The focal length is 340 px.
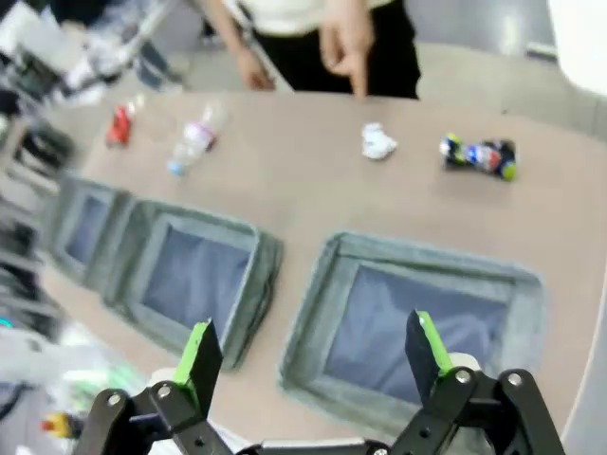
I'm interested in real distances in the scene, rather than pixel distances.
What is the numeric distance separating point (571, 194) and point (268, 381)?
52.4 cm

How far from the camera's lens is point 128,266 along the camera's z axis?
59.0 cm

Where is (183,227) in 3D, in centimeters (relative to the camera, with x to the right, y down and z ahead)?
(-21.8, -1.6, 61.2)

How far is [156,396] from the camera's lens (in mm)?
88

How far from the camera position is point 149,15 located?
56.91 inches

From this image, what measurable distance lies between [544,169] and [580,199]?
0.07 meters

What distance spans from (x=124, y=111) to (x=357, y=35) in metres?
0.66

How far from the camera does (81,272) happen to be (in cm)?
68.5

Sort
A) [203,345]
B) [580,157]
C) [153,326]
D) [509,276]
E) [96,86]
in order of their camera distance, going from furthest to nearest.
[96,86] > [153,326] > [580,157] > [509,276] > [203,345]

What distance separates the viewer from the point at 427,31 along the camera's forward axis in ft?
5.42

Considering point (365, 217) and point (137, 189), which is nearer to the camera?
point (365, 217)

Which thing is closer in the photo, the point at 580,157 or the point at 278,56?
the point at 580,157

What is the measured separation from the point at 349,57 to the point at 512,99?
1.36 metres

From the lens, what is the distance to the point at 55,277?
0.75m

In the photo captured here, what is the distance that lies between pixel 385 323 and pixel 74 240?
29.88 inches

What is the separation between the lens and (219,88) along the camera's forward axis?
6.756ft

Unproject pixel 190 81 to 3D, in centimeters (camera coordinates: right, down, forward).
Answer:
(-79.4, -108.8, 220.5)

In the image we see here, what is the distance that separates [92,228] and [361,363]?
67.9 cm

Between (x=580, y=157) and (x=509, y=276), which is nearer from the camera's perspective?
(x=509, y=276)

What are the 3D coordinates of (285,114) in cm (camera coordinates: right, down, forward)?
(-3.3, -22.8, 62.5)

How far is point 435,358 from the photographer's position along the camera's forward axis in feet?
0.34

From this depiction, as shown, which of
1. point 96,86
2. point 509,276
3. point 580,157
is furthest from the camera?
point 96,86

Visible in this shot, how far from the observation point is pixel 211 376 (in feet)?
0.40
